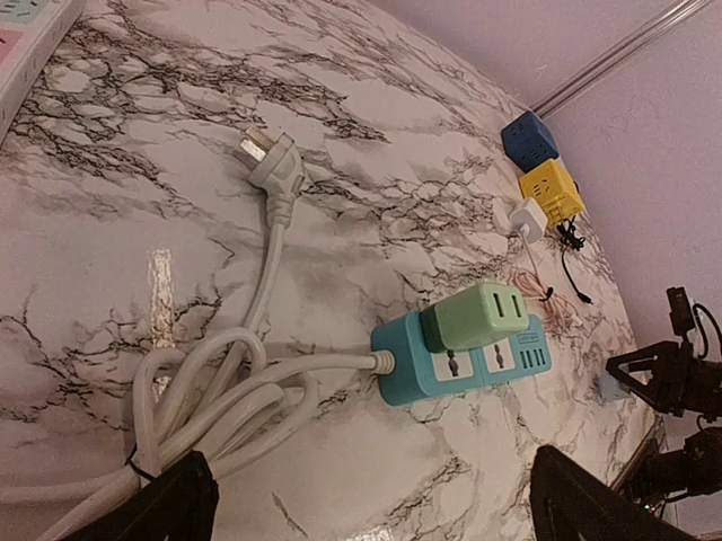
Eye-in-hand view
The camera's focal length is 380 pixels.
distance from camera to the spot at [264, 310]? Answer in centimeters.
Depth: 18.5 centimeters.
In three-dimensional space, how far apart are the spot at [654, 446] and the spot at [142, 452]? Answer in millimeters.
Around 697 millimeters.
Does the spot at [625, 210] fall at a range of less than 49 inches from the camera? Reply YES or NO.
YES
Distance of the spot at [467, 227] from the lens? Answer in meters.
0.342 meters, roughly.
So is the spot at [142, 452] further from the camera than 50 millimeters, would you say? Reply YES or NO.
YES
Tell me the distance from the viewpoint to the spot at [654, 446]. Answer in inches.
18.4 inches.
